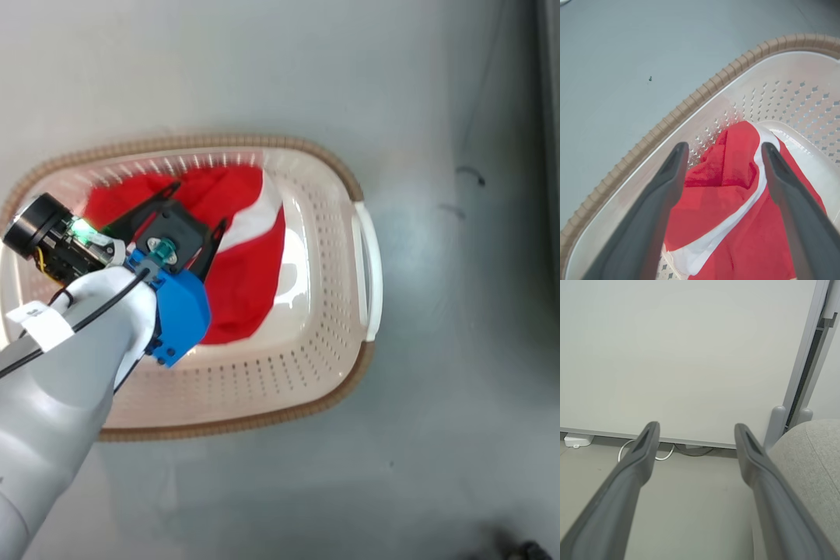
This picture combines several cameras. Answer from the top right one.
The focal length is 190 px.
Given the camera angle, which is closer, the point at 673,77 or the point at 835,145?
the point at 835,145

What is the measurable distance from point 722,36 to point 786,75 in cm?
19.8

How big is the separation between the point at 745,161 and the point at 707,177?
0.047 meters

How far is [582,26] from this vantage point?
392mm

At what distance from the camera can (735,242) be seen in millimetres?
201

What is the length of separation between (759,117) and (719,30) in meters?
0.194

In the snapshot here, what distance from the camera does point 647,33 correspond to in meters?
0.361

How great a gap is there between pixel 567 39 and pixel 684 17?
0.230 metres

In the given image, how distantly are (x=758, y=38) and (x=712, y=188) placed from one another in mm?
268

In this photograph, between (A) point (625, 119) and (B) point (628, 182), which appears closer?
(B) point (628, 182)

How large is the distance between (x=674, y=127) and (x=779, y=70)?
113 millimetres

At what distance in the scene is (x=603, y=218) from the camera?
16.4 cm

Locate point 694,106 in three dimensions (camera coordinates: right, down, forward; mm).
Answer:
(-4, -27, 156)

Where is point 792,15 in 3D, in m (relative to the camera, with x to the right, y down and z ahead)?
(0.166, -0.227, 0.311)

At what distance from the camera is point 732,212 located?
190 millimetres

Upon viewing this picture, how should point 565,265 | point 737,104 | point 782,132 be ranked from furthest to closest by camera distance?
point 782,132 > point 737,104 > point 565,265

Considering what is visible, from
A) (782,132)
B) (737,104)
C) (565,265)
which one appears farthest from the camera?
(782,132)

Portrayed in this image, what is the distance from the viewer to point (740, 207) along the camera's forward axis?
18.9 cm

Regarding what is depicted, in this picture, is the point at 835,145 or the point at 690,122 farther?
the point at 835,145

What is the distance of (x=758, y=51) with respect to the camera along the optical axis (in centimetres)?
14.7

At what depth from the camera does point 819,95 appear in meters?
0.186

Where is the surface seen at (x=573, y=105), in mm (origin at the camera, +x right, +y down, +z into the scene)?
(-217, -61, 362)

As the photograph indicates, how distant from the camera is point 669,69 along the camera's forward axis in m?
0.339
